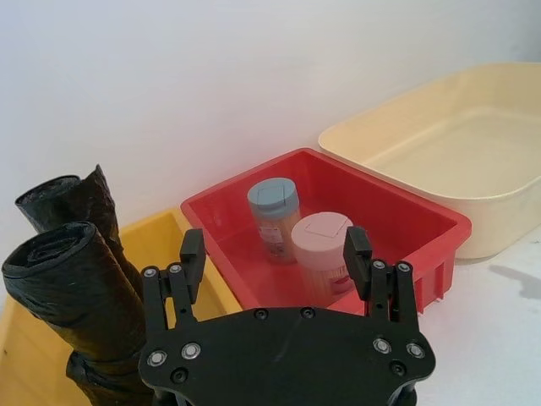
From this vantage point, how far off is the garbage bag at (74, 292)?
Roughly 17.3 centimeters.
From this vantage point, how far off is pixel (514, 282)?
Roughly 30.5 centimeters.
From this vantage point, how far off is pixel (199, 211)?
Roughly 42.4 centimeters.
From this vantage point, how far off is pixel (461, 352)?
Roughly 26.1 centimeters.
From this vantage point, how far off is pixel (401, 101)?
Roughly 53.5 centimeters.
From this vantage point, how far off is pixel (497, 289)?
Roughly 30.3 centimeters.
